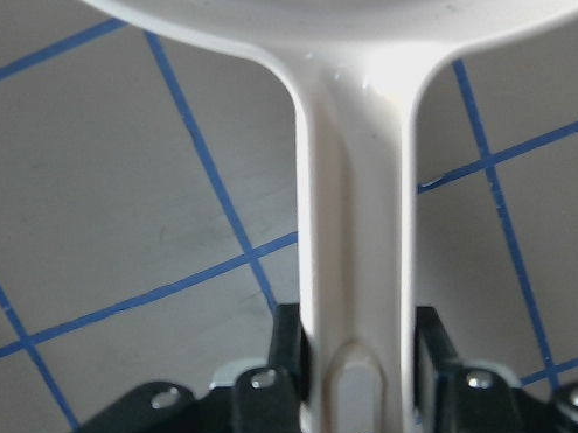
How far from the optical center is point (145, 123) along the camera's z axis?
0.476 meters

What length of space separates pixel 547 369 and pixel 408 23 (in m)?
0.479

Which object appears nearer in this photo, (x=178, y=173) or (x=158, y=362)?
(x=178, y=173)

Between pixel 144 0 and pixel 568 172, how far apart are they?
1.489 feet

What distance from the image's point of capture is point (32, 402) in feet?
1.760

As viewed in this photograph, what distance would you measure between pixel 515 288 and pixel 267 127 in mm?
282

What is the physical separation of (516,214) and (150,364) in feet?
1.235

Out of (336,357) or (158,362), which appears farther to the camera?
(158,362)

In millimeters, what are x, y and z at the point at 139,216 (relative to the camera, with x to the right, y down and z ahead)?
(-135, 0, 495)

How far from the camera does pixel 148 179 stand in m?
0.486

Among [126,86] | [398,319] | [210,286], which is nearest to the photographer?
[398,319]

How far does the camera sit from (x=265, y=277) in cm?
50.7

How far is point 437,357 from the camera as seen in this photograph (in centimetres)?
11.9

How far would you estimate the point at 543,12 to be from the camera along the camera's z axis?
149 mm

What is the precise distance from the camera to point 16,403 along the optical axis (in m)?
0.537

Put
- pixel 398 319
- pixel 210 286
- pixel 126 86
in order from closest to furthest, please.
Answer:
pixel 398 319 → pixel 126 86 → pixel 210 286

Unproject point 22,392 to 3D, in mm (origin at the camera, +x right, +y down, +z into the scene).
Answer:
(-257, 171, 535)

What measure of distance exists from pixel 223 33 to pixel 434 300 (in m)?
0.426

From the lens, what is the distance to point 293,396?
0.327ft

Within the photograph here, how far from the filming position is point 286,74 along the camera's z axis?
0.450 feet

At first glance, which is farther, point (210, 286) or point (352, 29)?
point (210, 286)

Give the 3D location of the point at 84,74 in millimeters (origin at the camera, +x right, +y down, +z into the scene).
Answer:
(-175, -123, 472)

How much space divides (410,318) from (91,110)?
0.416 m
